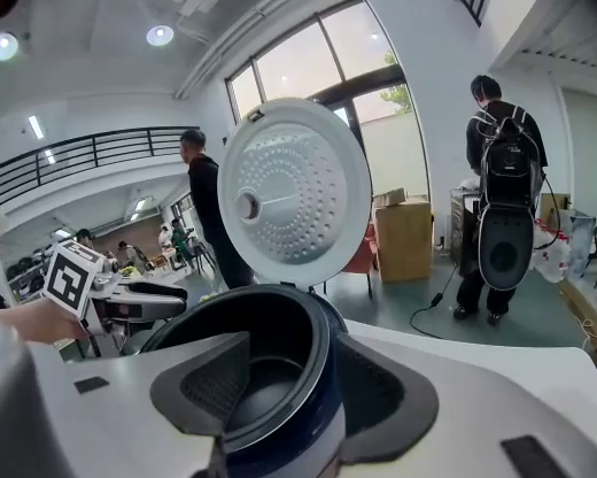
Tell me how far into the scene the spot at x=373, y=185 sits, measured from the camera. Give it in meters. 2.69
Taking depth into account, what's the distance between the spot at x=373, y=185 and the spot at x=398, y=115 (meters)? 1.18
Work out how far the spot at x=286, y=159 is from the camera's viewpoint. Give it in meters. 0.22
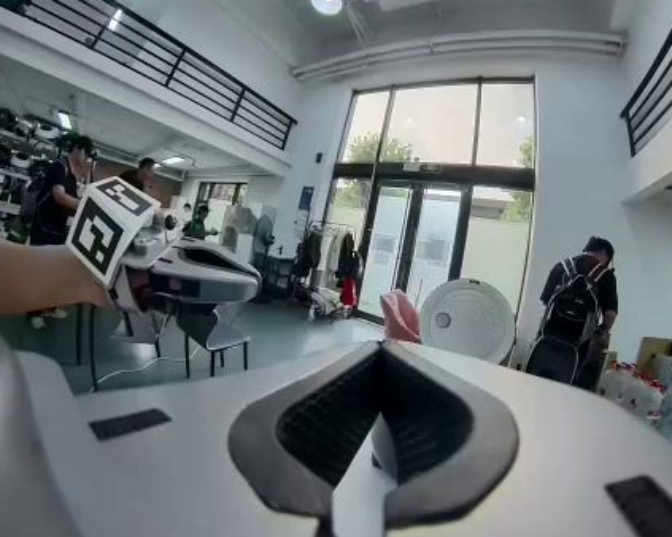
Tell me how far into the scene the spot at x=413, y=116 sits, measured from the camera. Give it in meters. 3.53
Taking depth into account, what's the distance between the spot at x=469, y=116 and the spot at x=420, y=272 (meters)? 2.69
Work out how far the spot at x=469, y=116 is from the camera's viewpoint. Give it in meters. 2.95
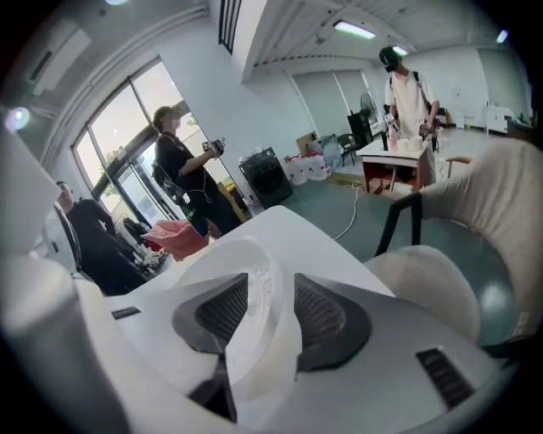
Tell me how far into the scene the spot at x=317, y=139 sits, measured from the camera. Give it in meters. 2.65
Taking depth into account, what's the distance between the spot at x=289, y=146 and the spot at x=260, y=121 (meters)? 0.86
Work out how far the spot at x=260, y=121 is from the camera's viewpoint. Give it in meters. 2.37
